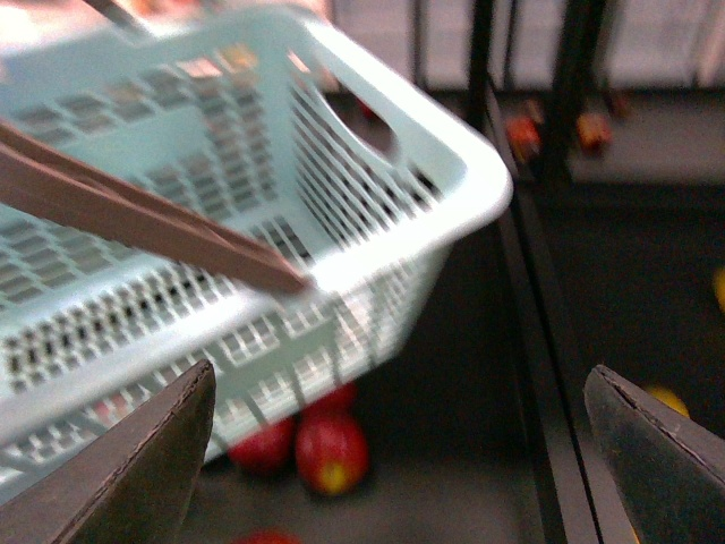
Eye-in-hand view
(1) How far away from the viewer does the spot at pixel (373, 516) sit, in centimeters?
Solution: 44.6 centimeters
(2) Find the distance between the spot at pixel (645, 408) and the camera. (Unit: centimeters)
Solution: 8.3 centimeters
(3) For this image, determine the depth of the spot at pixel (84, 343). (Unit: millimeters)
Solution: 398 millimeters
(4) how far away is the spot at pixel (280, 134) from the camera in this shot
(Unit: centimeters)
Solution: 42.9 centimeters
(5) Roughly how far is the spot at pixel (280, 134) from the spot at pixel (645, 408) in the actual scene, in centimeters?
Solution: 40.4 centimeters
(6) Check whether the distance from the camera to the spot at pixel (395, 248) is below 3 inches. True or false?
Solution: false
